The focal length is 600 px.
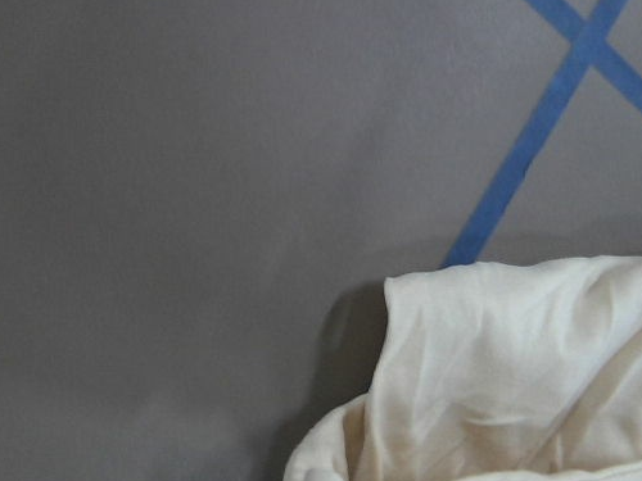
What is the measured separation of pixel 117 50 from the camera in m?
0.163

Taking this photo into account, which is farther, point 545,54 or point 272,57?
point 545,54

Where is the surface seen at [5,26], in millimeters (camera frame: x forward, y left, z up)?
(154, 84, 57)

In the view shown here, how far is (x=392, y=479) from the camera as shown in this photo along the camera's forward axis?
19.4 centimetres

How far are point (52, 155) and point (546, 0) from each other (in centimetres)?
16.7

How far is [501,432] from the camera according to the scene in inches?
8.22

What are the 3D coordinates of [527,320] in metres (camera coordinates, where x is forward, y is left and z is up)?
(0.207, -0.070, -0.027)

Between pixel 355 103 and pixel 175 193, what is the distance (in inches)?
2.42

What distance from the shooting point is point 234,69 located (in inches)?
6.79

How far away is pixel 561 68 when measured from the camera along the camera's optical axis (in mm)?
209

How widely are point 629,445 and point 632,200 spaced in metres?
0.090

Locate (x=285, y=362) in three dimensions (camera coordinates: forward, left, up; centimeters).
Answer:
(18.6, 1.1, -3.8)

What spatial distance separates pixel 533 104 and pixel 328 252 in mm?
88

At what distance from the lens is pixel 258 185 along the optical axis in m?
0.176

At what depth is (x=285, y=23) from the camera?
0.177 m

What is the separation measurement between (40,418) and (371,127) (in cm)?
12.9

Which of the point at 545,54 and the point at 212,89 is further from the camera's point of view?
the point at 545,54

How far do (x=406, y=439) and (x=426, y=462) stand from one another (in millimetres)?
11

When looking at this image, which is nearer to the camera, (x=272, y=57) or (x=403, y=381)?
(x=272, y=57)

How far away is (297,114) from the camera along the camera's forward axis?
178mm

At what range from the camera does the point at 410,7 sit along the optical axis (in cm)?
18.9
